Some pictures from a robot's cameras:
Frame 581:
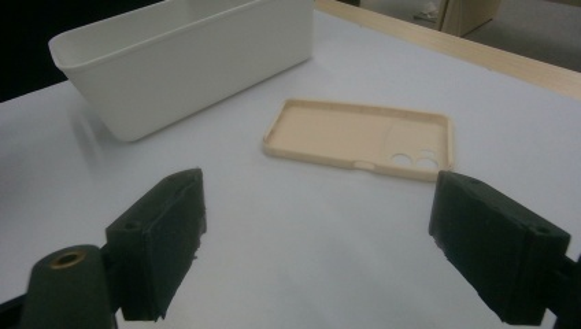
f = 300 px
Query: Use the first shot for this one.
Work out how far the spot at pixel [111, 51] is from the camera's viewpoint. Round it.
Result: 34 cm
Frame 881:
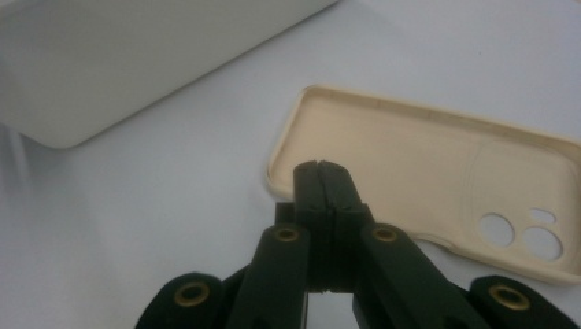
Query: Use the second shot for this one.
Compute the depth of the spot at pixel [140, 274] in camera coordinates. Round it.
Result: 17 cm
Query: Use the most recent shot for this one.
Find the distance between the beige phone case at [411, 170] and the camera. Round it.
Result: 18 cm
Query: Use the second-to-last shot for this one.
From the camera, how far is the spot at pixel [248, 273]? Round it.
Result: 21 cm
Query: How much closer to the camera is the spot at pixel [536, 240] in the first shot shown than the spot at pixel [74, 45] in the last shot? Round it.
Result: 10 cm
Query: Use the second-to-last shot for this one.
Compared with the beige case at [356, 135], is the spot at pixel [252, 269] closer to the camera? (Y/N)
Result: Y
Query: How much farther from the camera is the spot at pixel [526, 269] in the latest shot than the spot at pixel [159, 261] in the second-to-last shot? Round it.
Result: 8 cm
